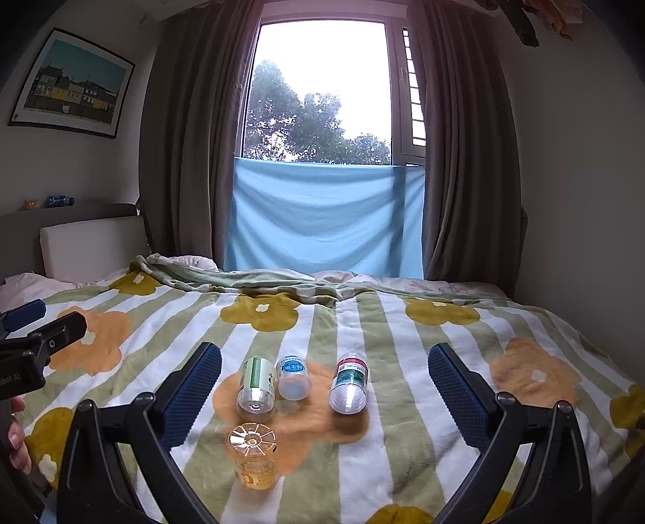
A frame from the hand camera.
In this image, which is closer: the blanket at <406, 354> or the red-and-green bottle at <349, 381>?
red-and-green bottle
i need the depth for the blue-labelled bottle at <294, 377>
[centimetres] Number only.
39.1
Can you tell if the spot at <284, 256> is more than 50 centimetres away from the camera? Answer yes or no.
Yes
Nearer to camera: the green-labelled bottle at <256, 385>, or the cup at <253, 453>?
cup
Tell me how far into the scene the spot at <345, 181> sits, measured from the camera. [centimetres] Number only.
121.9
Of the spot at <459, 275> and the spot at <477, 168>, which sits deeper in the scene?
spot at <459, 275>
